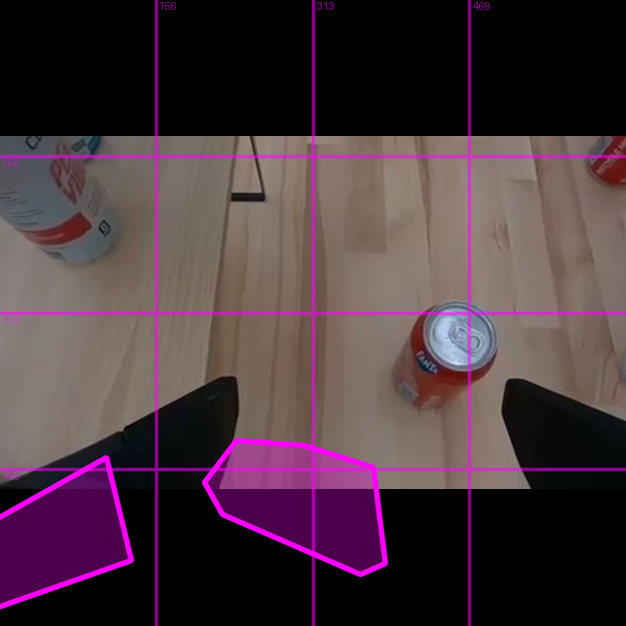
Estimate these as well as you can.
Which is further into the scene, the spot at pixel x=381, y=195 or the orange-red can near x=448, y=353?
the spot at pixel x=381, y=195
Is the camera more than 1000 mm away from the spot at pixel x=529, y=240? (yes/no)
no
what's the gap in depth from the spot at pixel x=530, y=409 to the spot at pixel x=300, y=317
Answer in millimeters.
359 mm
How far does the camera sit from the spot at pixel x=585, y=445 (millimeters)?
74 mm
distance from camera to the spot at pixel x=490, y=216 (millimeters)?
490 mm
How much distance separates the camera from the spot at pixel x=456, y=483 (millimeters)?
381 mm
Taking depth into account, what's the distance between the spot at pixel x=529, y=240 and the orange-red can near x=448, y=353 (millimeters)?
253 mm
